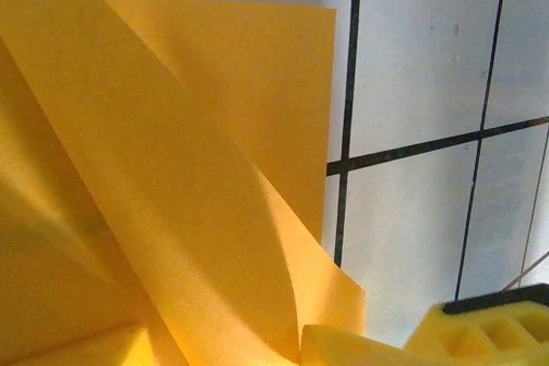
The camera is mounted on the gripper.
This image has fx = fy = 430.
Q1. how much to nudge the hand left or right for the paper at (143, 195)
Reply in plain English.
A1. Lining my fingers up with the paper at (143, 195) takes a sideways move of 1.4 centimeters left.

